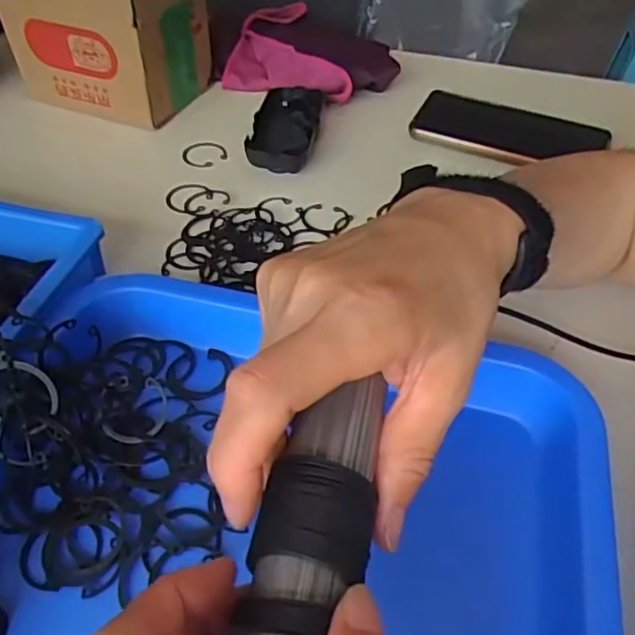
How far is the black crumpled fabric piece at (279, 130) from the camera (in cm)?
54.3
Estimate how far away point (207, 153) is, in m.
0.537
